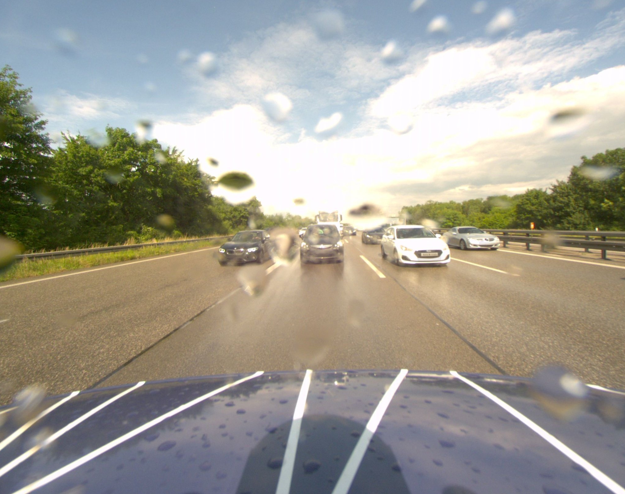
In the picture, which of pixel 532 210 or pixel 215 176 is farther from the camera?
pixel 532 210

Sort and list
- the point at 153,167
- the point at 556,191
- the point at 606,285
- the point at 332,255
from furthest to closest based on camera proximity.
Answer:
the point at 556,191, the point at 153,167, the point at 332,255, the point at 606,285

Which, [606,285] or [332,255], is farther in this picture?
[332,255]

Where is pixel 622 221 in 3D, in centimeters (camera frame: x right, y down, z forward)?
(3813, -325, 3480)

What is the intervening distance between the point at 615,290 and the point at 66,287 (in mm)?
14681

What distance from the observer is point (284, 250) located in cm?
1961

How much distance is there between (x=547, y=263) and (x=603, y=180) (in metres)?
43.4

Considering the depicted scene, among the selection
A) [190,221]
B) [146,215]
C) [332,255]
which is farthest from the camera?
[190,221]

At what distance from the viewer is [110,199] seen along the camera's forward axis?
19.3 metres

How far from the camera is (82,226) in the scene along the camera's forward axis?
17590 millimetres

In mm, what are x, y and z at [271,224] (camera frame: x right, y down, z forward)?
(-9966, -5492, 66040)

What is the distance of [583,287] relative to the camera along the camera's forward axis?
680 centimetres

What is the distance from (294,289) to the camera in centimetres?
746

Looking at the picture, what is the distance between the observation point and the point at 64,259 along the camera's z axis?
12.2 metres

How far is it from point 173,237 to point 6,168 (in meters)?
13.3

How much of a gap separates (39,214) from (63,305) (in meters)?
12.1

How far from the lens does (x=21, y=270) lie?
33.6 ft

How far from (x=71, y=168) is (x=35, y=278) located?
404 inches

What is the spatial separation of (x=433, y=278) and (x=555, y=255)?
359 inches

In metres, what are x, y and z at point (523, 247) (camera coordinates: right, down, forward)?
(12.96, -0.01, 17.41)

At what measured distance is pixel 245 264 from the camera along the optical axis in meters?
11.1

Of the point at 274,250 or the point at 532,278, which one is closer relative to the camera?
the point at 532,278

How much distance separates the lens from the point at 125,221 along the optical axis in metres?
22.4
